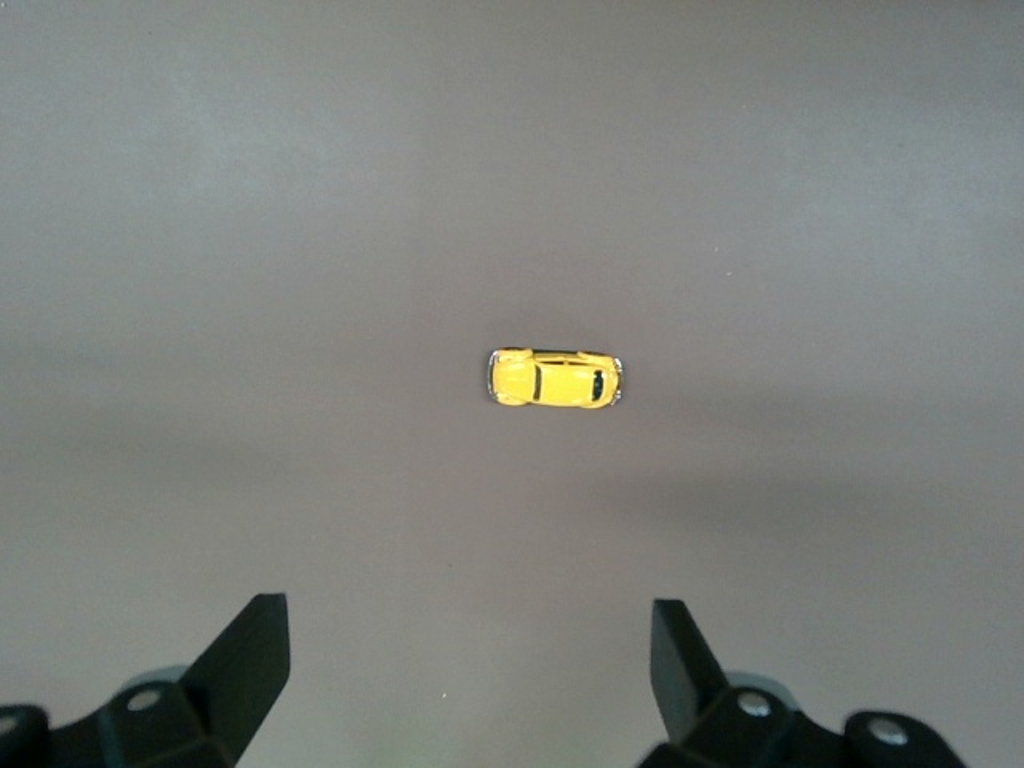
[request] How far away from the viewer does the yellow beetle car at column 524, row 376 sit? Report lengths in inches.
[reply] Approximately 20.0 inches
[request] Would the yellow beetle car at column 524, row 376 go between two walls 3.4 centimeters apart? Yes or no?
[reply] No
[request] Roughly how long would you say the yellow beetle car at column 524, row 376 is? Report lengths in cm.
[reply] Approximately 11.0 centimeters
